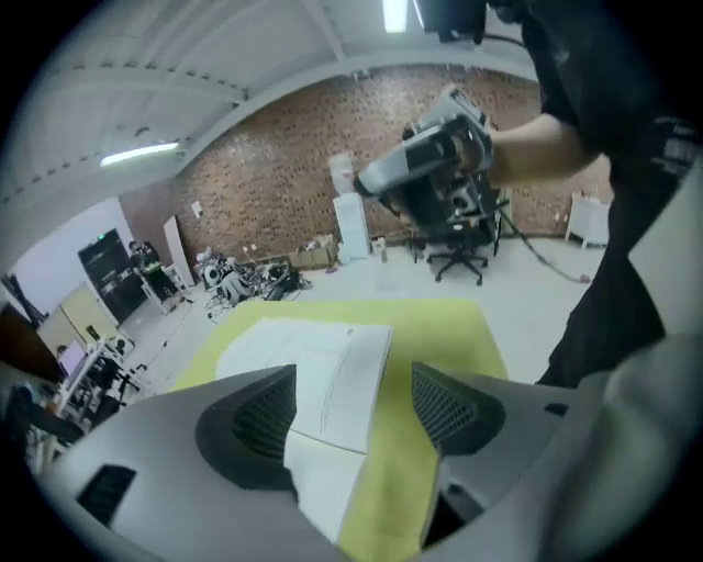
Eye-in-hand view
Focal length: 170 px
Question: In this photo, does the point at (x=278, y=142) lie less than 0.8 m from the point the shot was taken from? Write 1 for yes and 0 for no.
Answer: 0

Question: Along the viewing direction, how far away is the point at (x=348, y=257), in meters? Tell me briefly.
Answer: Its depth is about 2.32 m.

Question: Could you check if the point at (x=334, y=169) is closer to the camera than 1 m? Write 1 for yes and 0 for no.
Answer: 0

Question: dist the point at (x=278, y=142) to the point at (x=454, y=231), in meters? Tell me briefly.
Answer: Approximately 2.52 m.

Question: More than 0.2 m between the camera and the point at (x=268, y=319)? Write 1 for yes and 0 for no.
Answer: 1

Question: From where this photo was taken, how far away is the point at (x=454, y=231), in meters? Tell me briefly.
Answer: Estimated at 1.27 m.

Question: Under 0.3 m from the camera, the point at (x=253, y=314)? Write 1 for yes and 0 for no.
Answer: 0

